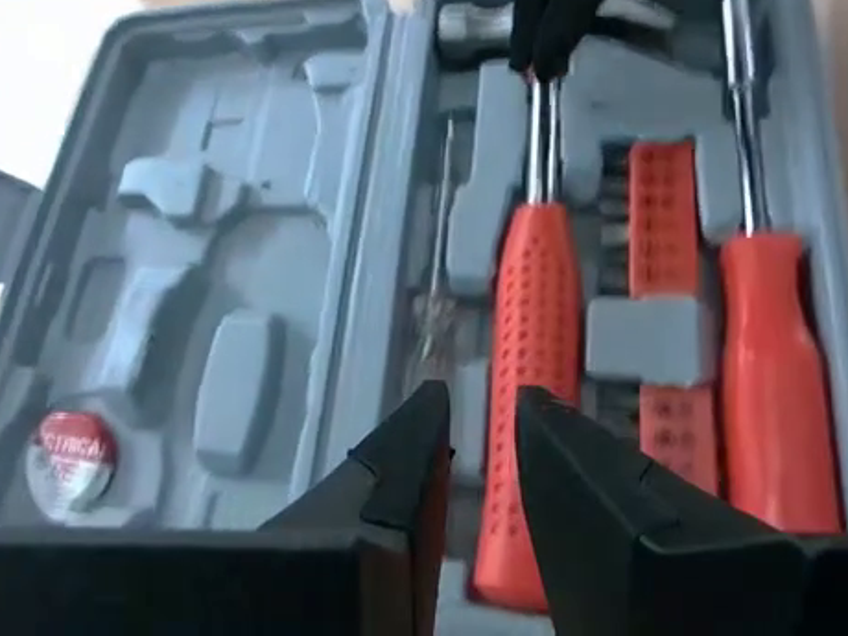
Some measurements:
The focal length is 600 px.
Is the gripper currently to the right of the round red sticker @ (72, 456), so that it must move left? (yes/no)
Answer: Yes.
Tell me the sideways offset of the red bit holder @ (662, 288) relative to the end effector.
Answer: My estimate is 5.5 cm right.
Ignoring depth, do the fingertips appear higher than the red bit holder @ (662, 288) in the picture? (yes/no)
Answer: No.
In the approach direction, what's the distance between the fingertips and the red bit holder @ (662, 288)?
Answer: Estimated 5.8 cm.
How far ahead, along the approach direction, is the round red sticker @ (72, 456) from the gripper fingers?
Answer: Approx. 6.2 cm.
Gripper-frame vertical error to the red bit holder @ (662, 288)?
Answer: Approximately 0.5 cm up.
